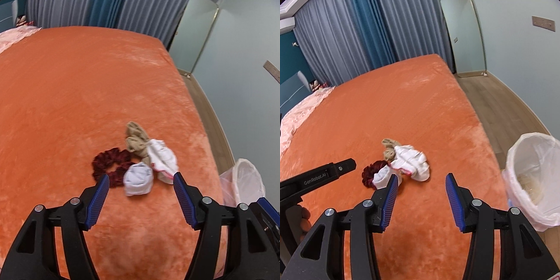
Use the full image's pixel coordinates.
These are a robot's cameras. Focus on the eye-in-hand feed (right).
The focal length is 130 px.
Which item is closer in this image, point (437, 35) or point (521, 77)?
point (521, 77)

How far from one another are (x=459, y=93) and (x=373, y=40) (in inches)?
68.23

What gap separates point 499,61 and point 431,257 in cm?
188.2

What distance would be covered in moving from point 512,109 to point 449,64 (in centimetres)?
116.7

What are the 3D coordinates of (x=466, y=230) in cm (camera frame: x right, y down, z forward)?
(2.7, 5.2, 6.2)

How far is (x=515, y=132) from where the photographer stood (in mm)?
895

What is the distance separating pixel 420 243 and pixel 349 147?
1.353 ft

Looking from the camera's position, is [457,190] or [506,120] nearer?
[457,190]

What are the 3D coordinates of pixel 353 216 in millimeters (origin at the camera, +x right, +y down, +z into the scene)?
(-40, 45, 63)

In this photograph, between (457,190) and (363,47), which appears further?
(363,47)

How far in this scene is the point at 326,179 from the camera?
108 mm

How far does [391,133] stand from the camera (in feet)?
1.488

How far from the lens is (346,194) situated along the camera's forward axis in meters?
0.319

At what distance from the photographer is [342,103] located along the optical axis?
0.877m

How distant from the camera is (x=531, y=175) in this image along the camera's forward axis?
1.121ft

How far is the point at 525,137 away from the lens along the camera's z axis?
26.8 cm

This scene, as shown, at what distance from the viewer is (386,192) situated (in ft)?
0.301
